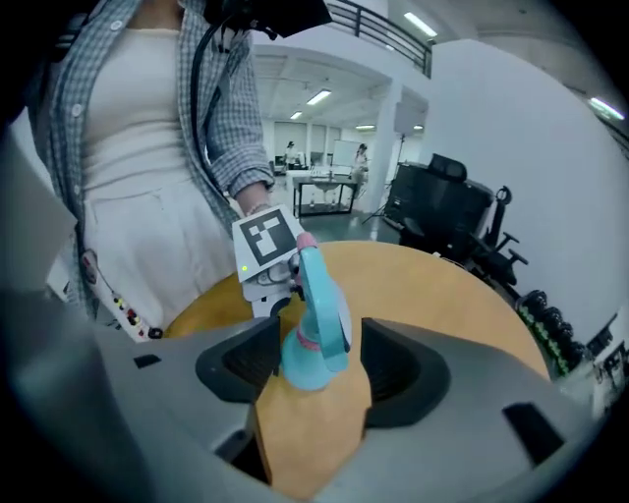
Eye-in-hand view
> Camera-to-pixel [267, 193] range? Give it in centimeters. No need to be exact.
25
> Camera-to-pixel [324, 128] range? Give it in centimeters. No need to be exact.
397
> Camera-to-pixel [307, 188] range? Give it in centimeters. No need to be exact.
286
